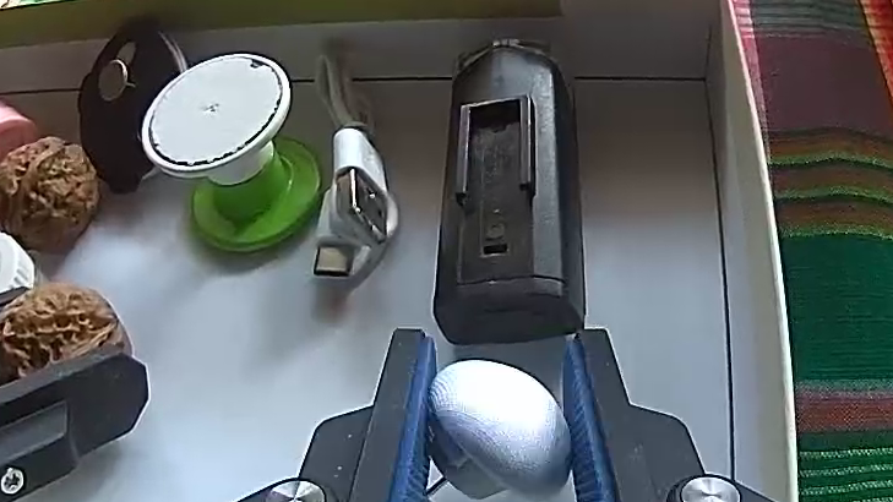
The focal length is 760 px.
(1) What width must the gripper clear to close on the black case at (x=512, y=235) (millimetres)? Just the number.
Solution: 25
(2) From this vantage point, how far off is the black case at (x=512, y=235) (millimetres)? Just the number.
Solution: 135
